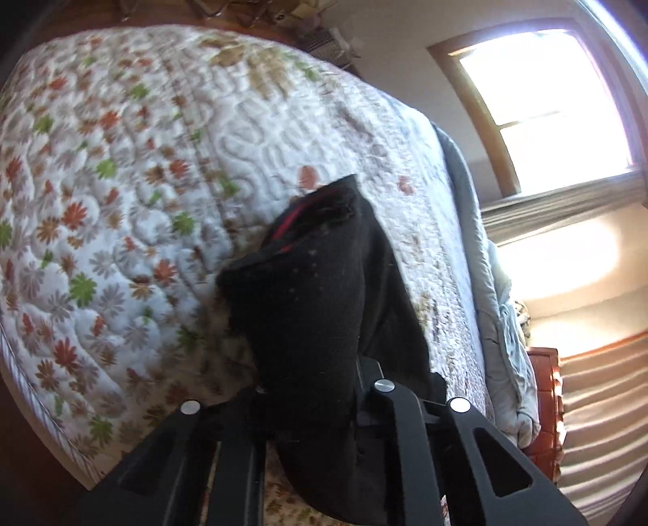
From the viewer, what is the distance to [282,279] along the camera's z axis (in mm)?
82

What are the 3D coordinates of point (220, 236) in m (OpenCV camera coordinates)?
(-0.060, -0.023, 0.135)

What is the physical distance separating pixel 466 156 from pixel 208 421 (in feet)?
7.04

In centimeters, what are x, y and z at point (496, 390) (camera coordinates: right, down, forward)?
(81.9, 54.3, 87.9)

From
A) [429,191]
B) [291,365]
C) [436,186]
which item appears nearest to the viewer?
[291,365]

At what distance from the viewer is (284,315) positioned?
0.268 ft

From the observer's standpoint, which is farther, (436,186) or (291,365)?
(436,186)

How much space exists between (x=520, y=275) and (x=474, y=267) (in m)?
1.22

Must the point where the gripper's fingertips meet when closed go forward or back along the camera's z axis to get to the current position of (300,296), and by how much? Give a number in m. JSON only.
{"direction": "back", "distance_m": 0.048}

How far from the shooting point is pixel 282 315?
0.08 m

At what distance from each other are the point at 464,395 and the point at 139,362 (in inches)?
29.02

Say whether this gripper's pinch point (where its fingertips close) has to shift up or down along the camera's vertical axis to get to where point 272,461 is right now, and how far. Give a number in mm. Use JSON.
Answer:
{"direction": "down", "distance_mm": 85}

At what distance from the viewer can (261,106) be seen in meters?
0.17

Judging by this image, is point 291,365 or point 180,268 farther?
point 180,268

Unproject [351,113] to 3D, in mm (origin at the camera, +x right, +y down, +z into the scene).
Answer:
(45, -263, 338)

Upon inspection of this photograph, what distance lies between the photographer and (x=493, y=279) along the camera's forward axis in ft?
3.87

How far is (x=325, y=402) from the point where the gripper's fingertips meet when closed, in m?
0.05

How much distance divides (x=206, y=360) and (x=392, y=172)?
414 millimetres

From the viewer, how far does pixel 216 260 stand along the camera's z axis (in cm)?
13.2

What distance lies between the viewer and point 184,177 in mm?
121

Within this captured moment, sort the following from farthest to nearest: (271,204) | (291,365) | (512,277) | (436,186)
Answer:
(512,277)
(436,186)
(271,204)
(291,365)

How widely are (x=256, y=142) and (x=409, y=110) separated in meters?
1.02

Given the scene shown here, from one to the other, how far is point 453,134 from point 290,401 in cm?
211.5

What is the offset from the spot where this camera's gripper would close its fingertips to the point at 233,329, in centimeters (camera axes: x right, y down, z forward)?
(-5.1, -0.4, 0.2)

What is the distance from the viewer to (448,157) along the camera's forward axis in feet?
3.87

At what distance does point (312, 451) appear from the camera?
8.3cm

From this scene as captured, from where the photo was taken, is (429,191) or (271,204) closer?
(271,204)
